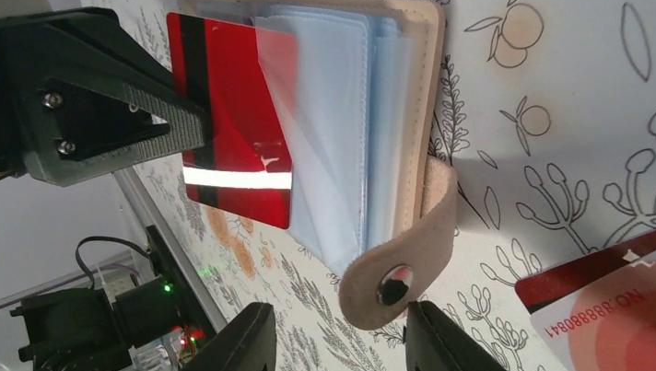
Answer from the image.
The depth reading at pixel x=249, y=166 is 16.4 cm.
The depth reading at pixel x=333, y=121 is 12.9 cm.
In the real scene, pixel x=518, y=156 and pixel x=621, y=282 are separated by 3.4 cm, point to point.
